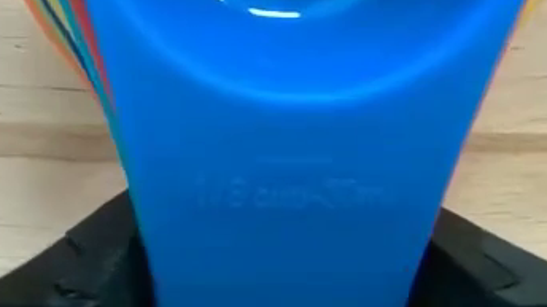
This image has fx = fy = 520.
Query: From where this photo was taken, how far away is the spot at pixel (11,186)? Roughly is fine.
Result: 137 mm
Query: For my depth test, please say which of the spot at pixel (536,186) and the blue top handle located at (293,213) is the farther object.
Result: The spot at pixel (536,186)
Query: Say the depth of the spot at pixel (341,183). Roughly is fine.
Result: 68 mm
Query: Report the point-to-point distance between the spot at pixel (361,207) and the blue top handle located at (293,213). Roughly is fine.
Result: 9 mm
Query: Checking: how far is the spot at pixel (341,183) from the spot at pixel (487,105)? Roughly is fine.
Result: 94 mm
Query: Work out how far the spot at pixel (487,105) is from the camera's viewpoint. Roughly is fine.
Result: 147 mm
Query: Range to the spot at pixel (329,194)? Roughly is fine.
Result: 69 mm
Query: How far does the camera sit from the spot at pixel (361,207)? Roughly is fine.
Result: 70 mm
